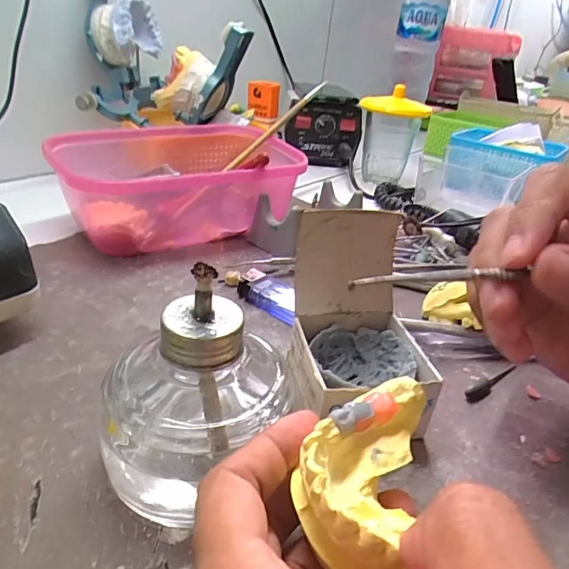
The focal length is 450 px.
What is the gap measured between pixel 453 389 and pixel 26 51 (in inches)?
21.55

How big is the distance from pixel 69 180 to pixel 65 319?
0.303ft

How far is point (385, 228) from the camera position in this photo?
0.741 ft

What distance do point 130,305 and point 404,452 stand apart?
0.633ft

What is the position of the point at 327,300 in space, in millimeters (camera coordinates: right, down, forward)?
(22, 8, 228)

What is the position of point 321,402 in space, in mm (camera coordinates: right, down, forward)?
(15, 48, 184)

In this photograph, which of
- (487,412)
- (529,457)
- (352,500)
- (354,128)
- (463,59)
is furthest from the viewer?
(463,59)

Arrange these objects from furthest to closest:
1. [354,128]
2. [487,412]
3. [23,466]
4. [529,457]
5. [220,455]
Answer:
[354,128] → [487,412] → [529,457] → [23,466] → [220,455]

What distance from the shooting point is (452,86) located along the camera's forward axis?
3.618 ft

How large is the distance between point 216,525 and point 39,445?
0.115 meters

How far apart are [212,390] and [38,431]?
0.293 ft

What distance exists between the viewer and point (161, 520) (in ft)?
0.529

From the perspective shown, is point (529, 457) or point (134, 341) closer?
point (529, 457)

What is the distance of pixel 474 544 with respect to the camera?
8.3 centimetres

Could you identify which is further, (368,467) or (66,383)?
(66,383)

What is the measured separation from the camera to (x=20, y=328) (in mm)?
250

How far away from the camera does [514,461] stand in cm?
20.5

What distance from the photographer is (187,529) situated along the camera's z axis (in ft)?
0.528

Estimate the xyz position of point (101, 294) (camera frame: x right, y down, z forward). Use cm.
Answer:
(-11.5, 0.6, 28.4)

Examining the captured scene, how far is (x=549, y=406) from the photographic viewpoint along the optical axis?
0.239 meters

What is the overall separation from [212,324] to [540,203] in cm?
12.5

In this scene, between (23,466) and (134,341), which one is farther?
(134,341)

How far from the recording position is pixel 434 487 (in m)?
0.188
